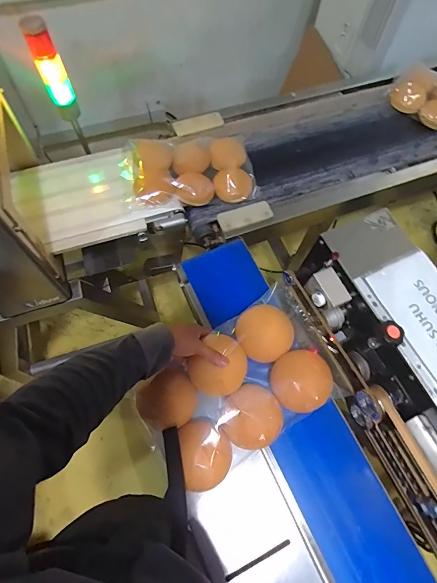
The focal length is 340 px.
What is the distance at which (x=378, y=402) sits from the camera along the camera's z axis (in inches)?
20.30

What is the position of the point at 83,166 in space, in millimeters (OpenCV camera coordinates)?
(-371, -342, 941)

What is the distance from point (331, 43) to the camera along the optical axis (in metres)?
1.22

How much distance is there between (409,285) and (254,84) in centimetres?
165.6

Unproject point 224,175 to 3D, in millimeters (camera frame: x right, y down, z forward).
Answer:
(14, -292, 861)

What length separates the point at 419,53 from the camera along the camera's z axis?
1119 mm

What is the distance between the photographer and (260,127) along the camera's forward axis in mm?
969

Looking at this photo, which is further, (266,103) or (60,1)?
(60,1)

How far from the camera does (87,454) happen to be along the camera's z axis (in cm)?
124.8

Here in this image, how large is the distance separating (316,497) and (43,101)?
139.9cm

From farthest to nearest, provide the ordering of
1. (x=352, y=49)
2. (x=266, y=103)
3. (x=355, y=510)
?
(x=352, y=49) → (x=266, y=103) → (x=355, y=510)

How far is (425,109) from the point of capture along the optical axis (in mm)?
1005

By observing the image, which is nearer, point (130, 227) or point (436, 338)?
point (436, 338)

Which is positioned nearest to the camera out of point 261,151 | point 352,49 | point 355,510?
point 355,510

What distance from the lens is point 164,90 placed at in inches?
63.61

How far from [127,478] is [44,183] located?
1.03m

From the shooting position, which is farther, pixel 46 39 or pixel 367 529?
pixel 46 39

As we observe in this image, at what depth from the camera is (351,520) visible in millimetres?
556

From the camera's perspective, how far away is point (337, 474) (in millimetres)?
575

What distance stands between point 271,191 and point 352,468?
644 mm

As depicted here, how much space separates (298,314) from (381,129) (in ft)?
2.37

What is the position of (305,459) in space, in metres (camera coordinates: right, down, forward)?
(0.147, 0.285, 0.581)

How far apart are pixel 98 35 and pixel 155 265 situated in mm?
922
